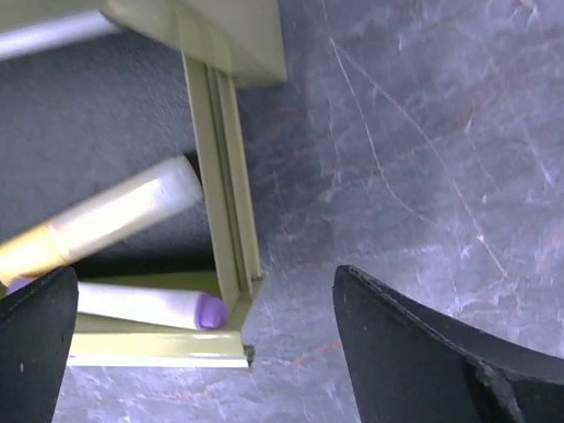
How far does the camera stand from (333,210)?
8.78 inches

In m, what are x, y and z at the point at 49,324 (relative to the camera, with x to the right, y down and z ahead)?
(-0.059, 0.029, 0.112)

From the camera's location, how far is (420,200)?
0.712 ft

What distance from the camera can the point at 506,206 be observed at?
21.3cm

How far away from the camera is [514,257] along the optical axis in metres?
0.21

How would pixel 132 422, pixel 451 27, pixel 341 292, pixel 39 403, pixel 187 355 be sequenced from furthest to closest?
pixel 132 422, pixel 451 27, pixel 187 355, pixel 341 292, pixel 39 403

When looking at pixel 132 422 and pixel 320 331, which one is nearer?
pixel 320 331

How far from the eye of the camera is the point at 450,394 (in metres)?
0.08

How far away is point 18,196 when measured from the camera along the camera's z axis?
229mm

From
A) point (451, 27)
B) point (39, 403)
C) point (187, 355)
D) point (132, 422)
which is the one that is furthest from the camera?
point (132, 422)

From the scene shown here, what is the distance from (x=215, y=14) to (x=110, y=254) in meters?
0.16

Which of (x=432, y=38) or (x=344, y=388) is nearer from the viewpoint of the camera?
(x=432, y=38)

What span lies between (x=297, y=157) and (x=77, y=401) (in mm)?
191

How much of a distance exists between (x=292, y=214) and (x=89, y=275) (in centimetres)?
10.9

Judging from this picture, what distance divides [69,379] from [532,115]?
0.27m

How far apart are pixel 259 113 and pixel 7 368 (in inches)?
6.32

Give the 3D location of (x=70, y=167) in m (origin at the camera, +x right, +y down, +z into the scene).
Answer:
(-0.105, -0.022, 0.222)

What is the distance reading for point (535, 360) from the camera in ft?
0.27

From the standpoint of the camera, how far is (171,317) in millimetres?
170

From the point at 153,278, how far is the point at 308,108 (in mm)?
108

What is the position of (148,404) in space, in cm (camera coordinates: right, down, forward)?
(-7.5, 10.8, 25.4)

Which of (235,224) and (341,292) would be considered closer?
(341,292)

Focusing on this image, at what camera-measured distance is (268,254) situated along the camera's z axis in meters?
0.23
